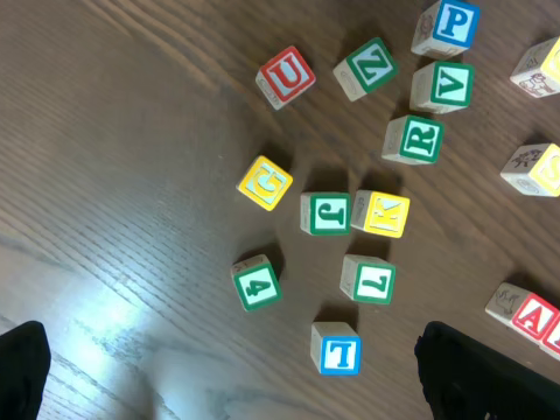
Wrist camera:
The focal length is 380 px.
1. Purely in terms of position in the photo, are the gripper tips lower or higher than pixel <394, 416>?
higher
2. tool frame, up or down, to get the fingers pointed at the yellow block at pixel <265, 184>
down
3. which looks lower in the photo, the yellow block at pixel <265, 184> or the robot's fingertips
the robot's fingertips
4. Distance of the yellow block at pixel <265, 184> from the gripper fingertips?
around 187 mm
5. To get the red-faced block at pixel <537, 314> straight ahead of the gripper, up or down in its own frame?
down
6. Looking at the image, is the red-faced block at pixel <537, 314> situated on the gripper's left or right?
right
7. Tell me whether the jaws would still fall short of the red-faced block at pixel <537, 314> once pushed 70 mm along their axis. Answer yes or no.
yes
